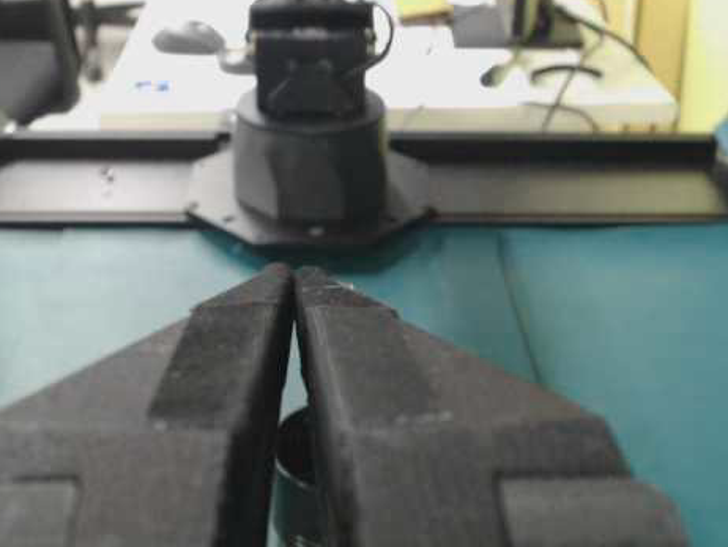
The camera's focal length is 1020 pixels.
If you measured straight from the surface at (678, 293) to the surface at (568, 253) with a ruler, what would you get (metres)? 0.075
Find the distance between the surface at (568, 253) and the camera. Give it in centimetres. 64.1
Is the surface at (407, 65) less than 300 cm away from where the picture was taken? Yes
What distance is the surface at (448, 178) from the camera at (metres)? 0.750
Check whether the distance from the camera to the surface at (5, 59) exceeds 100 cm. Yes
